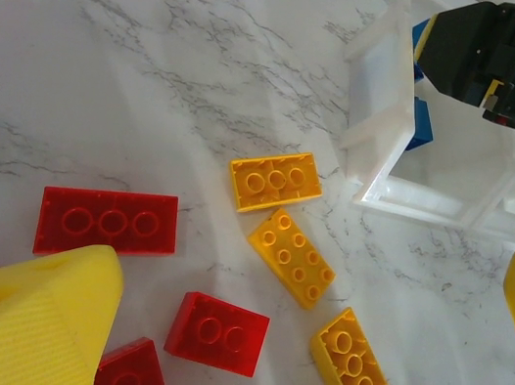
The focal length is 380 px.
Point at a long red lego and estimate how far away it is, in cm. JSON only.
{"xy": [135, 223], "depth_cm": 20.2}
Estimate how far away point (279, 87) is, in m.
0.31
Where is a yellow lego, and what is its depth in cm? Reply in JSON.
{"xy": [278, 240], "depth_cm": 25.5}
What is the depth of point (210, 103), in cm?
26.9
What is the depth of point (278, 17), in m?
0.33
